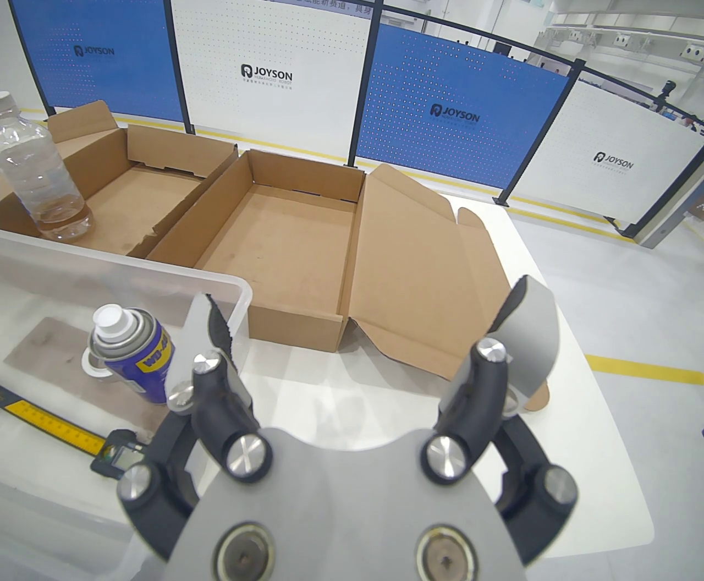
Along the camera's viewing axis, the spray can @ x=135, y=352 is 172 millimeters out.
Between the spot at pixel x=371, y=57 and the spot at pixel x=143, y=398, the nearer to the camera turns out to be the spot at pixel x=143, y=398.
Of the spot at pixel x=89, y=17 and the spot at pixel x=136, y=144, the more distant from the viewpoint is the spot at pixel x=89, y=17.
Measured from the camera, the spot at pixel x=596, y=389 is 320 millimeters away.
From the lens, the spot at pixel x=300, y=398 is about 260 millimeters away.
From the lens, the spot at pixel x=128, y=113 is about 2241 millimeters away.
